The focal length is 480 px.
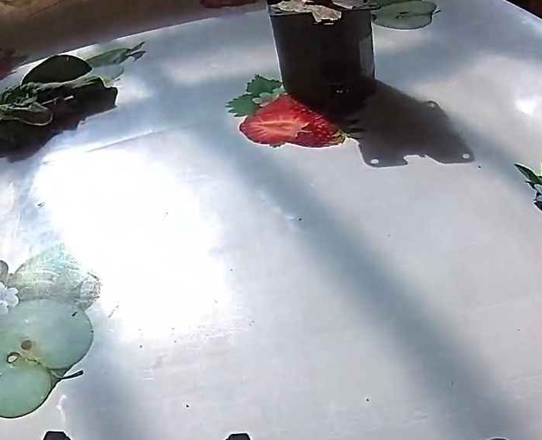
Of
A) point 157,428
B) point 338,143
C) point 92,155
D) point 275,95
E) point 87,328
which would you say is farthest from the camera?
point 275,95

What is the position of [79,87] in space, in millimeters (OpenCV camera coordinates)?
(-129, -100, 311)

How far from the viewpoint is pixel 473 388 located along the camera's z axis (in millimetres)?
140

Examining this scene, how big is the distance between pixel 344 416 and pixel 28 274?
15.6 centimetres

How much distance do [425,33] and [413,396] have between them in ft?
0.944

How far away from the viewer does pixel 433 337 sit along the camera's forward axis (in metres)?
0.156

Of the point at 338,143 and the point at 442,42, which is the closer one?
the point at 338,143

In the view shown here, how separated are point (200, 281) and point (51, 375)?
0.070m

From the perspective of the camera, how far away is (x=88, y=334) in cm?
17.1

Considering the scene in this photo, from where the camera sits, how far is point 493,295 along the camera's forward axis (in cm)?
16.7

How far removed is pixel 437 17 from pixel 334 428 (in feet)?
1.094

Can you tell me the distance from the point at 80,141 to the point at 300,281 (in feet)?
0.598

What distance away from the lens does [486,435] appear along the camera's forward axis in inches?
5.04

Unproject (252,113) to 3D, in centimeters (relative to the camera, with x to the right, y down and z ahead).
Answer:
(-0.9, -6.3, 27.6)

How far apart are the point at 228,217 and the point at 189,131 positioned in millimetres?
82

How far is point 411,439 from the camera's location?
0.130 m

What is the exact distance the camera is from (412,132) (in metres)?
0.247

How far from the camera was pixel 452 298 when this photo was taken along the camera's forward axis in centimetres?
16.8

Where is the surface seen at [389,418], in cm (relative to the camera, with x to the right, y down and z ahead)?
(4.0, 5.9, 13.6)

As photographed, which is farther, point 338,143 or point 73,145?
point 73,145

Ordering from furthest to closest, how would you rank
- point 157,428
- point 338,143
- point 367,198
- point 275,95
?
point 275,95
point 338,143
point 367,198
point 157,428

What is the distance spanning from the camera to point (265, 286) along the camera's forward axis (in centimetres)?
18.0

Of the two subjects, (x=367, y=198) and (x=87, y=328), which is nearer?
(x=87, y=328)
